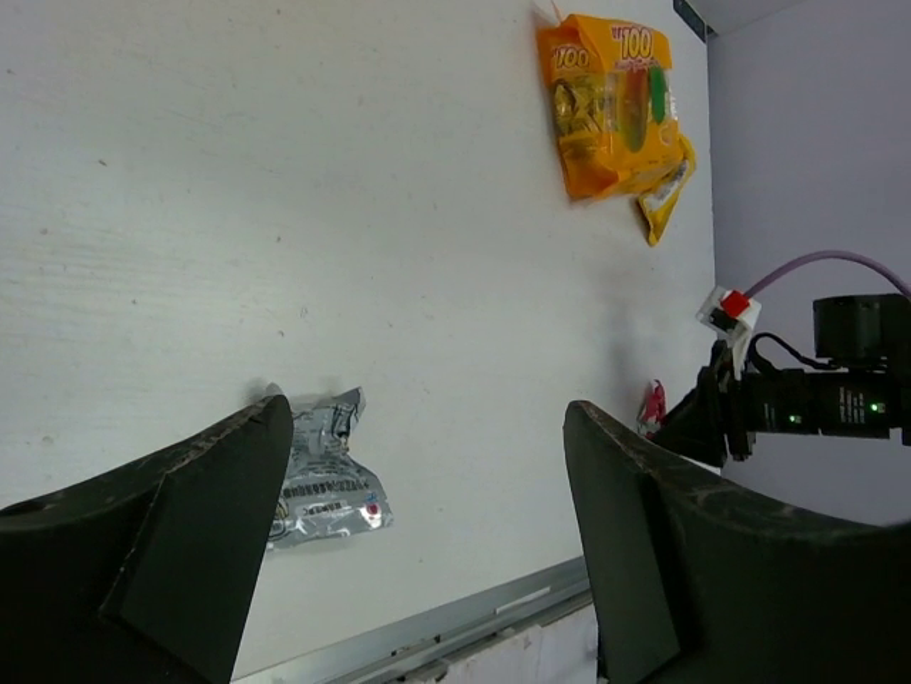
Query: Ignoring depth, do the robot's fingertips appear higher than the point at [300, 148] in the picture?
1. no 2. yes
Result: 1. no
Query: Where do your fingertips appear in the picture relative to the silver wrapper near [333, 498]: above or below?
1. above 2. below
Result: 1. above
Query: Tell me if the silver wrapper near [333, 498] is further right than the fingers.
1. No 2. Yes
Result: 1. No
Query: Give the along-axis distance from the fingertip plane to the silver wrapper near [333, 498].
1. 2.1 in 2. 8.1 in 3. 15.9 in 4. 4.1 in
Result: 1. 2.1 in
